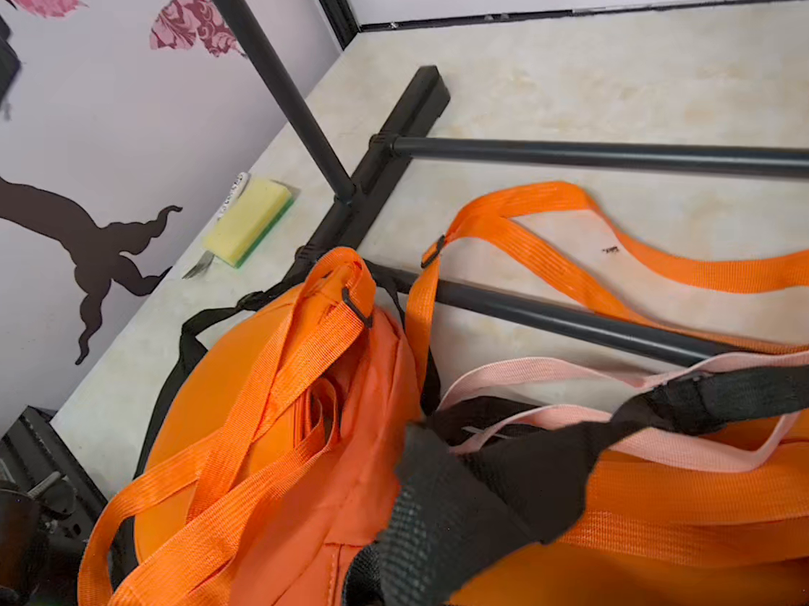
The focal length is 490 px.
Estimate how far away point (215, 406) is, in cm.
41.4
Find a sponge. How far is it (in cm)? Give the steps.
Location: (267, 199)
Opposite edges: (219, 257), (277, 183)
Span in pixels = √((277 − 219)² + (257 − 183)²) = 94 px
True span ≈ 11.7 cm
Depth = focal length × true span ÷ span in pixels = 490 × 11.7 ÷ 94 = 61.0 cm
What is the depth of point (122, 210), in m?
0.673
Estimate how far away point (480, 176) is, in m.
0.508
